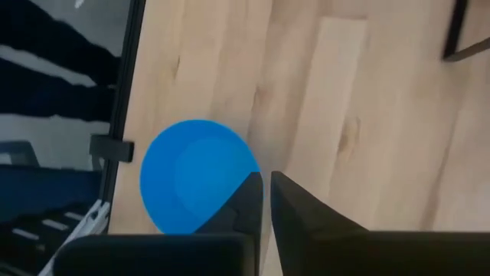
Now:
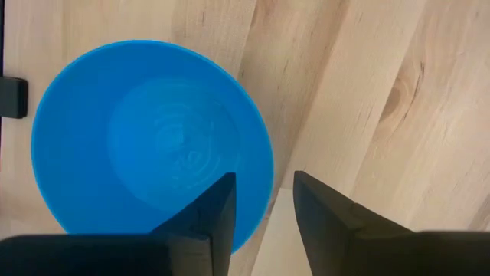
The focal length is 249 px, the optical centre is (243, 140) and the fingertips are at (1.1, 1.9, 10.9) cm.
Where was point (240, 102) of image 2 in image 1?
[245, 147]
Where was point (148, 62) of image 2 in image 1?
[197, 130]
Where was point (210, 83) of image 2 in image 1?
[230, 138]
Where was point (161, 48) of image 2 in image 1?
[203, 123]
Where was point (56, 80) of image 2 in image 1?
[152, 144]
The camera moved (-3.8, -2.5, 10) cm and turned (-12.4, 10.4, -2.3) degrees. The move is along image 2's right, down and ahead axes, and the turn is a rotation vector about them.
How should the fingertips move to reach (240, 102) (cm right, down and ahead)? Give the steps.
In image 1: (245, 147)
Lens distortion: small
With the camera's turn undone = (245, 147) rotated by (12.4, -10.4, 2.3) degrees = (200, 91)
Parallax in x = 200 - 240 = -40 px
Pixels from centre = 200 - 243 = -43 px
Depth = (focal length · move right - pixels from centre · move ahead) / parallax = (249 · (-3.8) - (-43) · 10) / (-40) = (-946.2 - (-430)) / (-40) = -516.2 / (-40) = 12.9 cm
Right of the camera = (x - centre x) · depth / focal length = (240 - 243) · 12.9 / 249 = -0.2 cm
Down from the camera = (y - centre y) · depth / focal length = (102 - 140) · 12.9 / 249 = -2.0 cm
From the fingertips = (right, down, depth) - fingertips = (-0.2, -2.0, 12.9) - (1.1, 1.9, 10.9) = (-1.3, -3.9, 2.0) cm
Is that point where the fingertips would close? no
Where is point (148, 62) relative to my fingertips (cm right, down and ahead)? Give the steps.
In image 1: (197, 130)
Lens distortion: small
With the camera's turn undone = (197, 130) rotated by (12.4, -10.4, 2.3) degrees = (147, 69)
Parallax in y = 69 - 62 = 7 px, too small to triangulate
Estimated depth ≈ 13.0 cm
Right of the camera = (x - centre x) · depth / focal length = (148 - 243) · 13.0 / 249 = -5.0 cm
Down from the camera = (y - centre y) · depth / focal length = (62 - 140) · 13.0 / 249 = -4.1 cm
From the fingertips = (right, down, depth) - fingertips = (-5.0, -4.1, 13.0) - (1.1, 1.9, 10.9) = (-6.1, -6.0, 2.1) cm
Is that point where the fingertips would close? no
